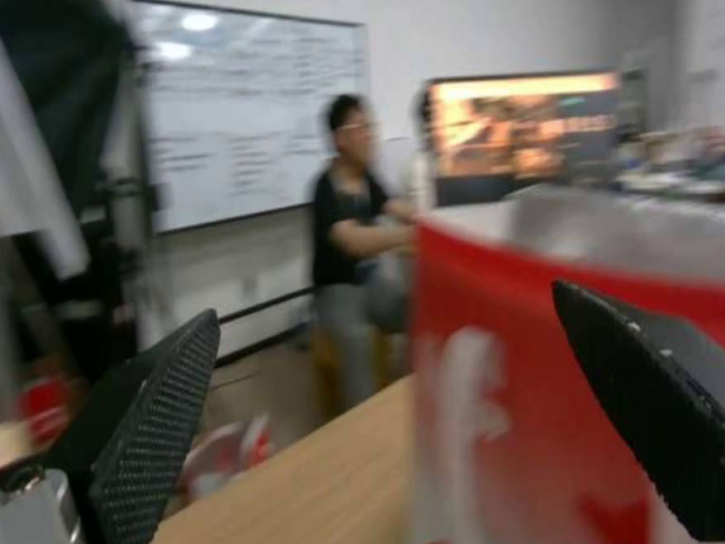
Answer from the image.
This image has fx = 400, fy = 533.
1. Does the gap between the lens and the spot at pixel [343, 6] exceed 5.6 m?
No
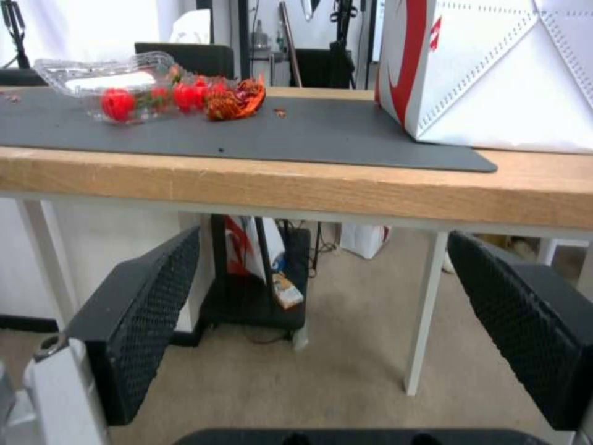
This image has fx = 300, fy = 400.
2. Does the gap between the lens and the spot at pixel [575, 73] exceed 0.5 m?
No
